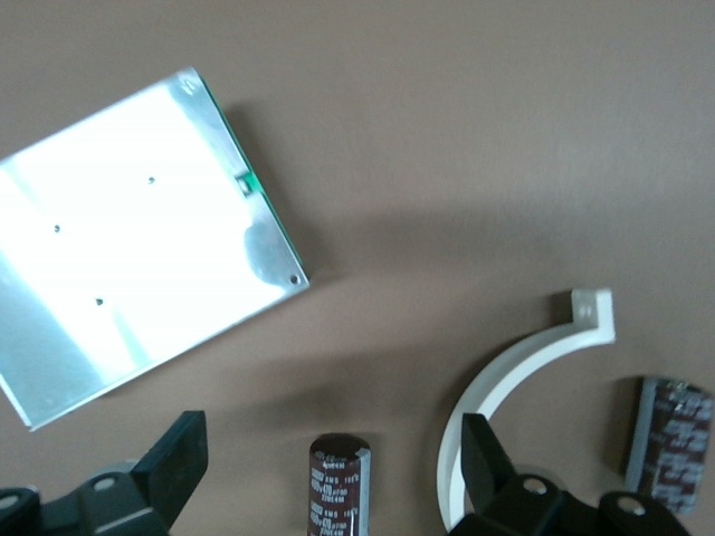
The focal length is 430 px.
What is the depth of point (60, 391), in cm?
17.5
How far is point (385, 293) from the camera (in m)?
0.222
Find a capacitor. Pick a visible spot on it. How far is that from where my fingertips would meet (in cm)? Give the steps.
Where the fingertips would meet: pixel (333, 436), depth ≈ 16.4 cm
Capacitor: pixel (339, 488), depth ≈ 19.8 cm
Forward = object depth - fingertip depth = 19.8 - 16.4 = 3.4 cm
Right of the fingertips ≈ 0.0 cm
Down from the fingertips ≈ 3.7 cm
Straight-line distance = √(forward² + right² + down²) = √(3.4² + 0.0² + 3.7²) = 5.0 cm
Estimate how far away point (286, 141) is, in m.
0.213
